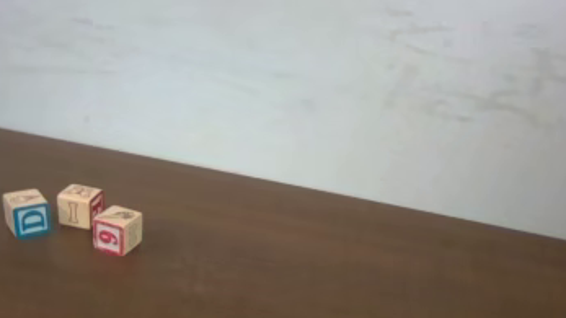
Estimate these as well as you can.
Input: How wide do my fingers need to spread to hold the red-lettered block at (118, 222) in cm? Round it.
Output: 4 cm
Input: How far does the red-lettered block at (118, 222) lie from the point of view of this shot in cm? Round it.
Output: 45 cm
